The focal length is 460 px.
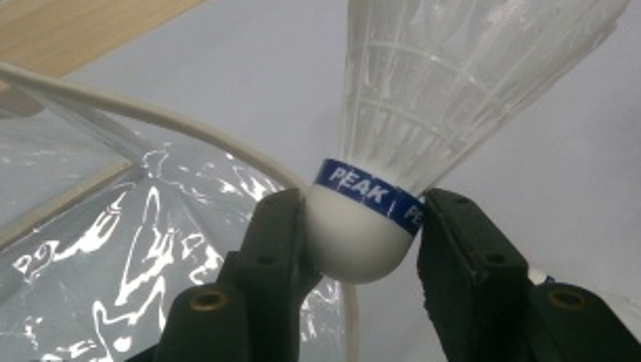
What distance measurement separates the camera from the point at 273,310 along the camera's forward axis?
7.4 centimetres

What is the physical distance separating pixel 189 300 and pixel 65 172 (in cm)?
32.2

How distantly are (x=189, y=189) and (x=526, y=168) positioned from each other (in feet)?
0.95

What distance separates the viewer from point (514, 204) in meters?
0.39

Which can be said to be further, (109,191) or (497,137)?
(497,137)

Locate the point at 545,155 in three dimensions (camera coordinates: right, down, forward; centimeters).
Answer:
(20.3, -2.2, 41.1)

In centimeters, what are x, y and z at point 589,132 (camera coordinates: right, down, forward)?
(25.1, -4.5, 42.5)

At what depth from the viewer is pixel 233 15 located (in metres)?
0.40

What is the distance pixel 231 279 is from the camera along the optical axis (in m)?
0.08

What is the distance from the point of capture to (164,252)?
337mm

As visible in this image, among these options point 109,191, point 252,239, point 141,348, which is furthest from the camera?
point 109,191

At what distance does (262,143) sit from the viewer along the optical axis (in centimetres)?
37.4

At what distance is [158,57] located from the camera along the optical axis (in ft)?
1.24

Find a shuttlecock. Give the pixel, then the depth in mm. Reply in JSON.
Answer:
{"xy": [461, 63], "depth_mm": 92}

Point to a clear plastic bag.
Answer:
[86,285]

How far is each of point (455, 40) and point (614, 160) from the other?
0.41 meters

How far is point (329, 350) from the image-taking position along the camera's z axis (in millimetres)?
336

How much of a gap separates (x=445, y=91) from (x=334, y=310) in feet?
0.91

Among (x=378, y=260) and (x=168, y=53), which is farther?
(x=168, y=53)
